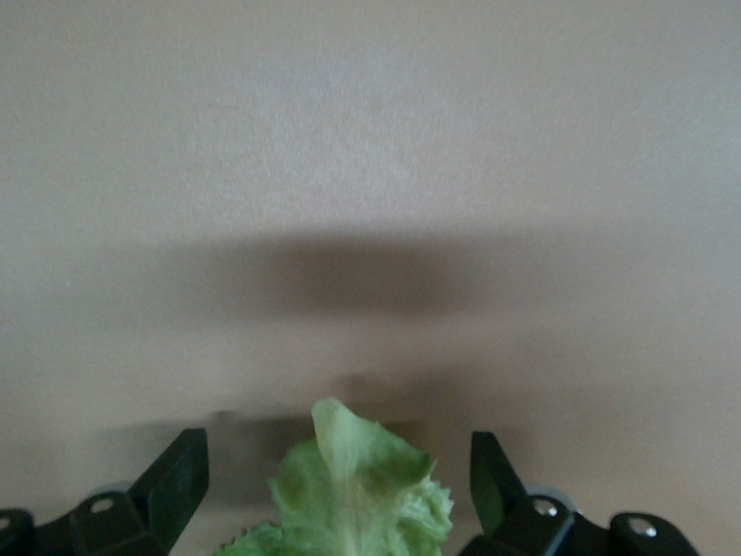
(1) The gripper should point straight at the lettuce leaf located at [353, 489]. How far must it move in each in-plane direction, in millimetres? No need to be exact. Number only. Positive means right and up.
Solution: (+4, -3)
